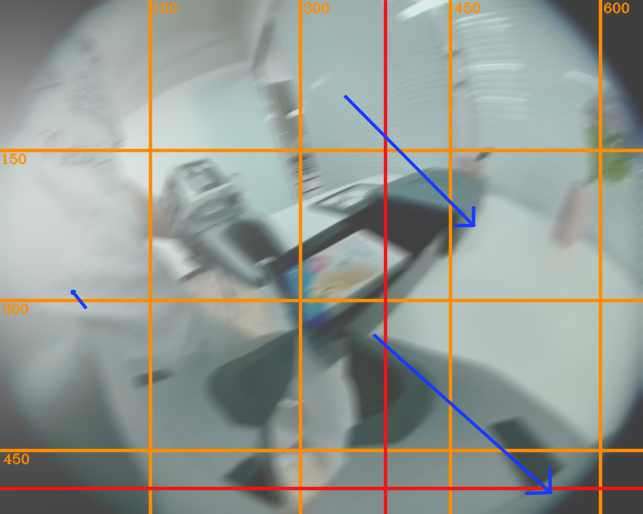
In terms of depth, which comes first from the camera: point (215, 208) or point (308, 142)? Point (215, 208).
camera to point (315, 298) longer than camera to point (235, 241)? No.
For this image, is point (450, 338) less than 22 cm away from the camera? Yes.
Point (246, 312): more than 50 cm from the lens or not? Yes.
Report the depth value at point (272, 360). 6.7 cm.
